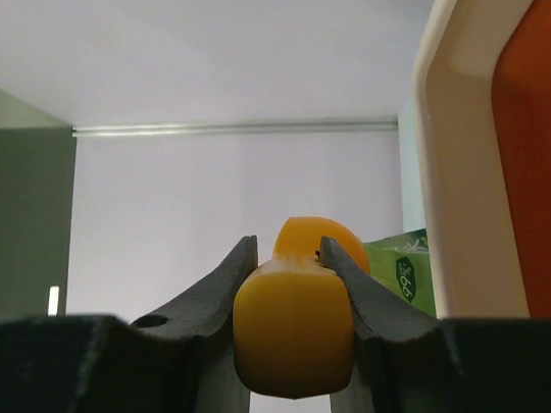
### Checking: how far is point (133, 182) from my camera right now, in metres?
1.157 metres

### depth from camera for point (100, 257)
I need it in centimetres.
114.1 centimetres

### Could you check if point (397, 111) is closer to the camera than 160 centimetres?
Yes

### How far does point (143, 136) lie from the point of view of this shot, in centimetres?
117.2 centimetres

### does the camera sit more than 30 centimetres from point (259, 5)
Yes

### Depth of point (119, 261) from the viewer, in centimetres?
113.7 centimetres

